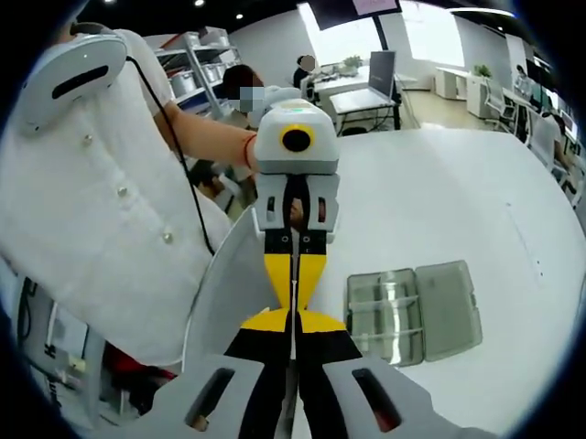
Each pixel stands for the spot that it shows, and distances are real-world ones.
The distance from the spot at pixel (x=222, y=193) to the spot at pixel (x=296, y=197) is 190.5 centimetres.
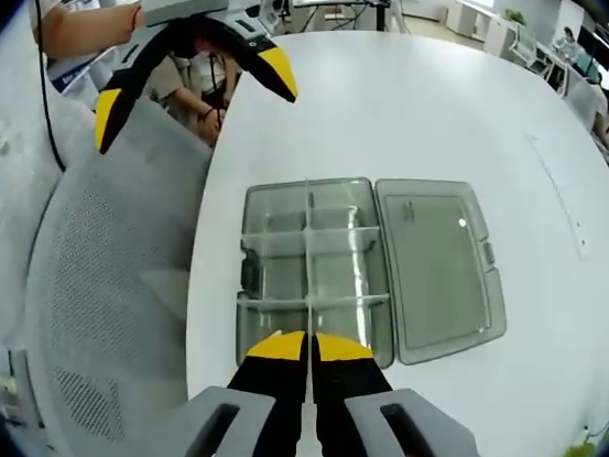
The distance from the spot at pixel (x=210, y=243) to the spot at pixel (x=329, y=293) is 13.8 centimetres.
